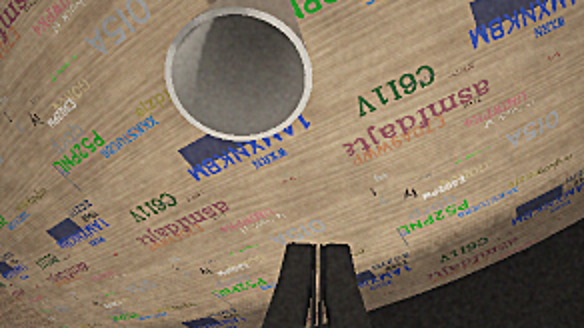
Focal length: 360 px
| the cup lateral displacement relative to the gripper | left: 2 inches |
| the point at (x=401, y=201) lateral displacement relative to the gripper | right: 3 inches |
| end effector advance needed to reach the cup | 5 inches |
